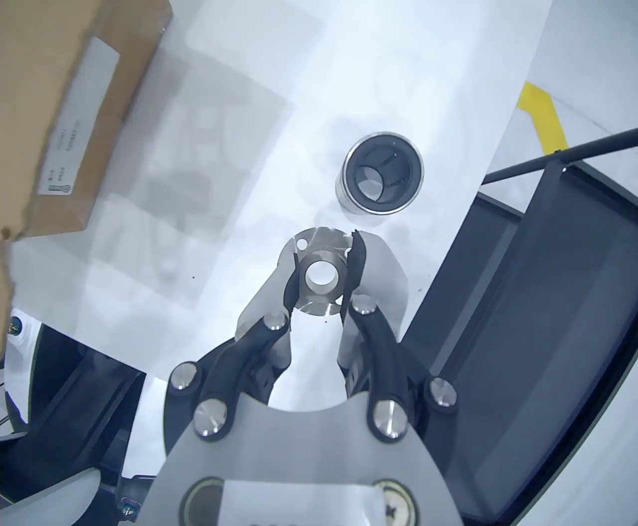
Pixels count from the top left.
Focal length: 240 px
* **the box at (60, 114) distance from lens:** 16 centimetres
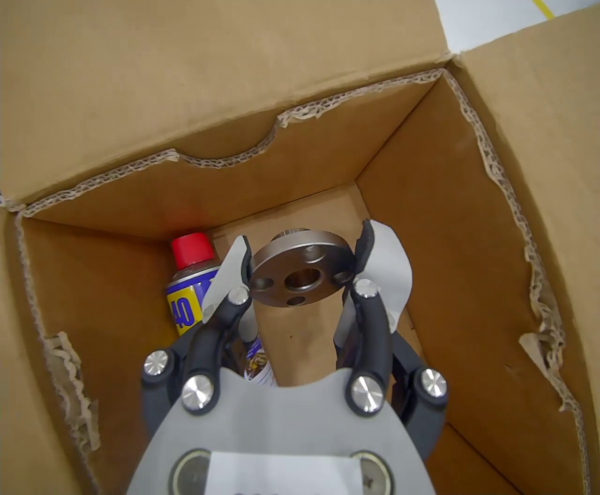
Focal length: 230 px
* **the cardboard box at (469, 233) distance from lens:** 13 centimetres
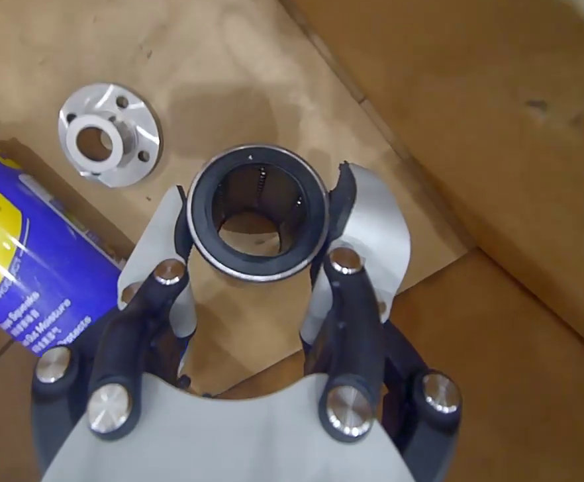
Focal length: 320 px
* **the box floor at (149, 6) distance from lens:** 13 centimetres
